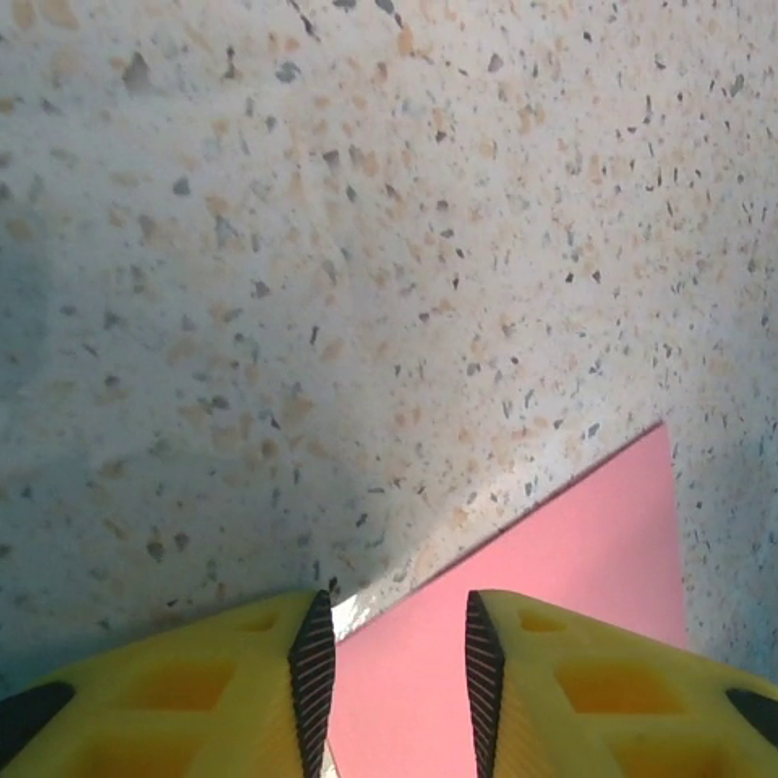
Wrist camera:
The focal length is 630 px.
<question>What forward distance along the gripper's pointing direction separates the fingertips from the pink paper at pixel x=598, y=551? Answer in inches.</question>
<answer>About 1.5 inches.</answer>
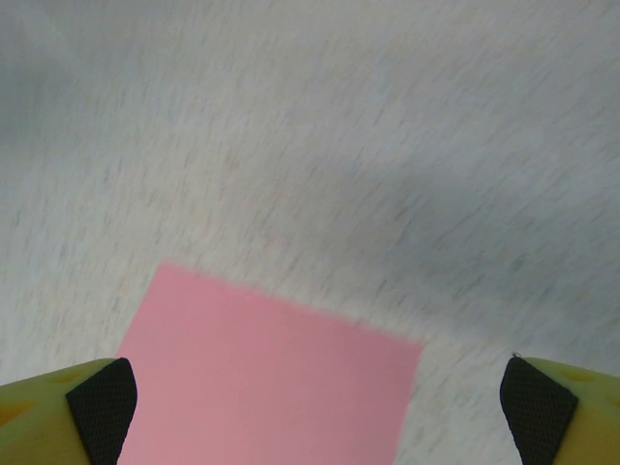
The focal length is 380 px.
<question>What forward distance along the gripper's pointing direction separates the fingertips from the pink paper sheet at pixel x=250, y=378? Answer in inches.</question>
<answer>About 4.4 inches.</answer>
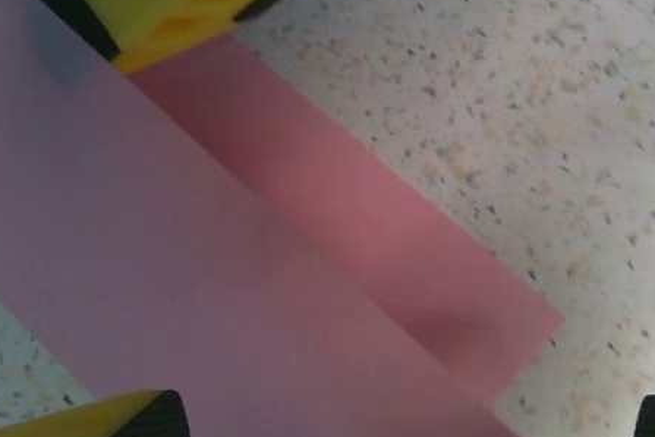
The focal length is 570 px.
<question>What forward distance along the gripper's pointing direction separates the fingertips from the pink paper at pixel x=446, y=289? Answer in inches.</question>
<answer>About 2.0 inches.</answer>
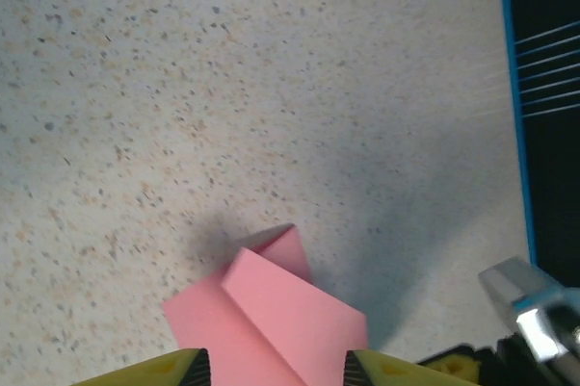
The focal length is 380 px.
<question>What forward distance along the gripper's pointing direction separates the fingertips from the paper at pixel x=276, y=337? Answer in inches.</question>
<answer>About 3.5 inches.</answer>
